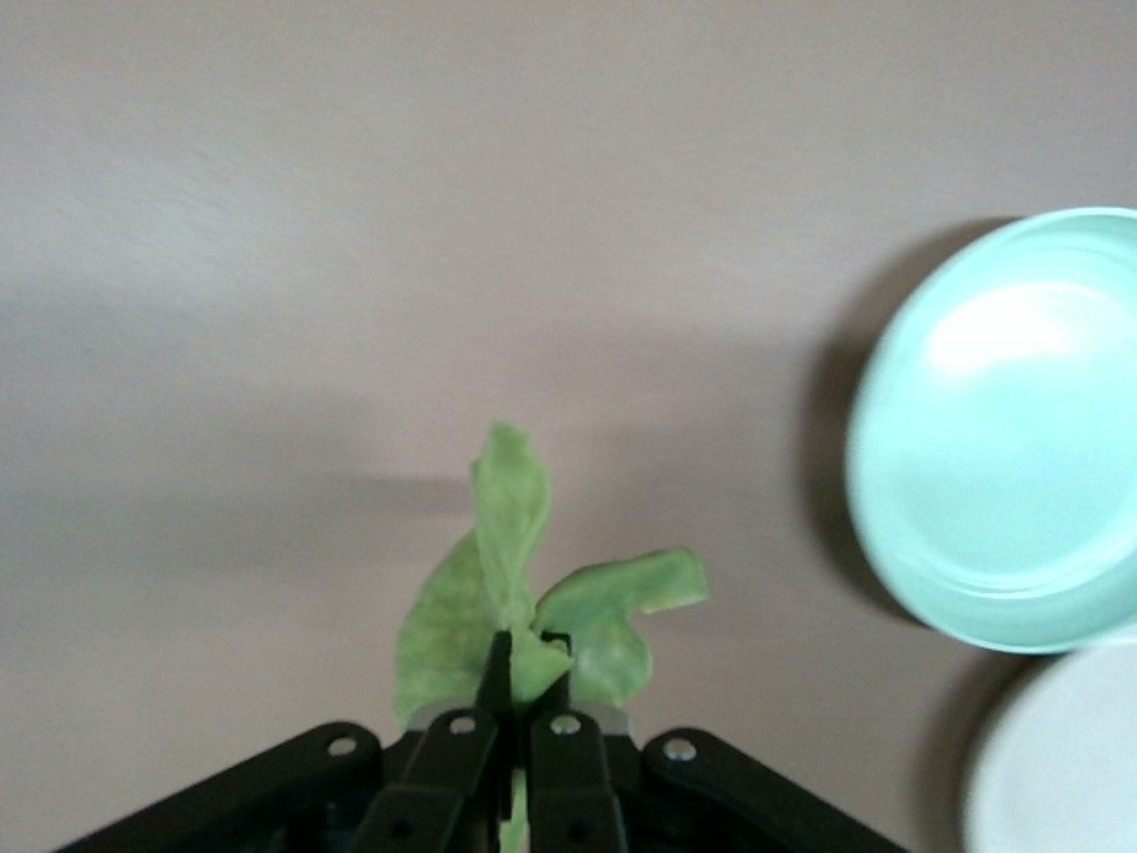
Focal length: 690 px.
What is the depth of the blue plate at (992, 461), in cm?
31.2
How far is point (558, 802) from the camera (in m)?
0.091
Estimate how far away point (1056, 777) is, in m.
0.353
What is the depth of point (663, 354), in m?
0.299
